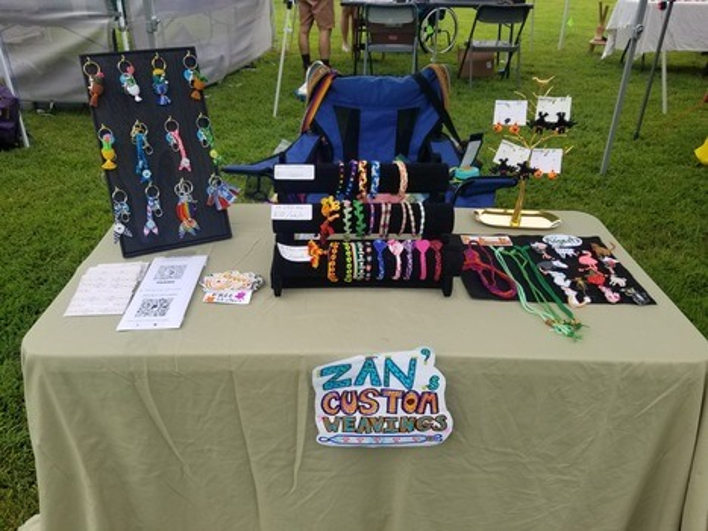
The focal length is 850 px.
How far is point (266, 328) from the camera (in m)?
1.76
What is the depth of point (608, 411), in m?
1.72
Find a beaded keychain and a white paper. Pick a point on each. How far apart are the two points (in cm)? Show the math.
Beaded keychain: pixel (185, 208), depth ≈ 207.6 cm
White paper: pixel (164, 293), depth ≈ 186.4 cm
Difference in the image plane ≈ 20.0 cm
Depth difference = 207.6 − 186.4 = 21.2 cm
Straight-line distance = √(difference in the image plane² + depth difference²) = √(20.0² + 21.2²) = 29.1 cm
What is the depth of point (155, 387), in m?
1.71
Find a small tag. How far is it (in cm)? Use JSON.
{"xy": [228, 298], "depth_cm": 185.1}
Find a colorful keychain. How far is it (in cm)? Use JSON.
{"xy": [141, 150], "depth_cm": 203.0}
